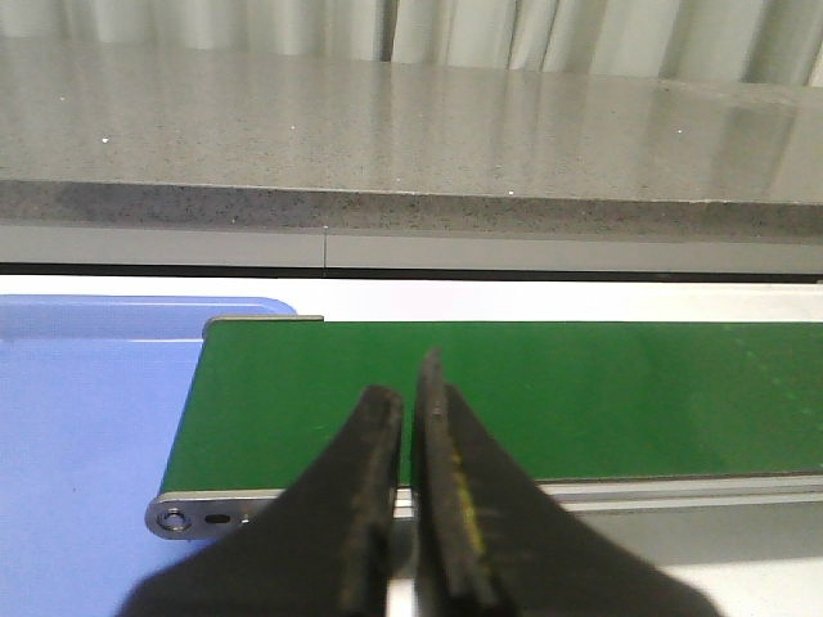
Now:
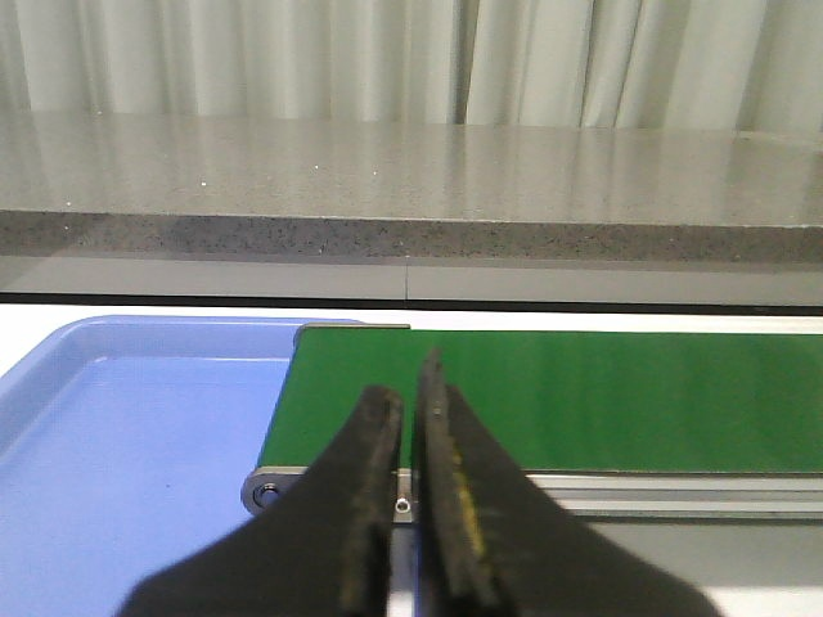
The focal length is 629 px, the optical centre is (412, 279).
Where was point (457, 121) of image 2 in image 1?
[383, 57]
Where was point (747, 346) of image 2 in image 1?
[642, 336]
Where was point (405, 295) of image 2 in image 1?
[323, 262]
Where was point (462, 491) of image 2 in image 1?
on the gripper
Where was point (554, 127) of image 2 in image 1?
[482, 70]
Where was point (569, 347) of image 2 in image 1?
[477, 340]
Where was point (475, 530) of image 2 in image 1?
on the gripper
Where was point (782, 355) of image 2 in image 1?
[672, 346]
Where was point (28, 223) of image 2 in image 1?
out of view
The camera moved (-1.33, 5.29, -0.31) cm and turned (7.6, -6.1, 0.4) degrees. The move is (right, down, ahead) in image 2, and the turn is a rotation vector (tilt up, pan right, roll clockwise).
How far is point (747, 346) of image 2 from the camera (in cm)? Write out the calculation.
Same point in image 1: (642, 336)
Lens distortion: small
With the camera's turn undone = (642, 336) rotated by (-7.6, 6.1, -0.4) degrees = (728, 425)
Disparity in y = 425 - 346 = 79 px
Pixels from centre = 425 - 279 = 146 px
Depth = (focal length * move down - pixels from centre * move ahead) / disparity = (629 * 5.29 - 146 * (-0.31)) / 79 = (3327.41 - (-45.26)) / 79 = 3372.67 / 79 = 42.7 cm
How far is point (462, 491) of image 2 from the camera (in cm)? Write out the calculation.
Same point in image 1: it moves with the camera, so can't triangulate
Depth by eye ~ 7.8 cm
